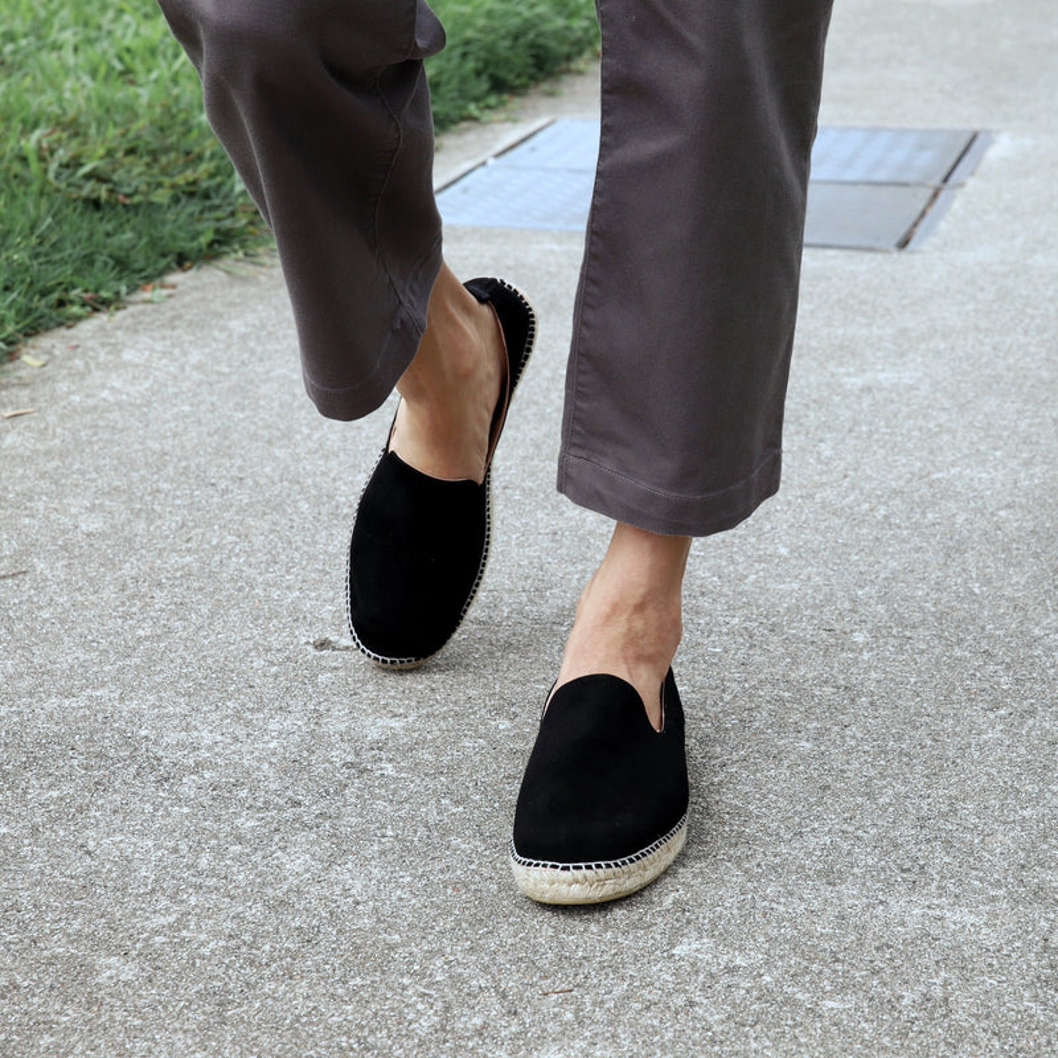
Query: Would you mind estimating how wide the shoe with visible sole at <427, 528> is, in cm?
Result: 9.3 centimetres
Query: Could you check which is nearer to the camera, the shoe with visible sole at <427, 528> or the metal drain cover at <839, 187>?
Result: the shoe with visible sole
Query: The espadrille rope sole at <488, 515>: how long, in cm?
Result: 26.7 centimetres
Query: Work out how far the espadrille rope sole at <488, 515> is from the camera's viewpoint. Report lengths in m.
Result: 1.472 metres
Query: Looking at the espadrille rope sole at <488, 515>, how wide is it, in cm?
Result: 9.3 centimetres
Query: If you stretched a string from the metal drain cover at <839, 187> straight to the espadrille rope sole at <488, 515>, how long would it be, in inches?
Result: 48.4 inches
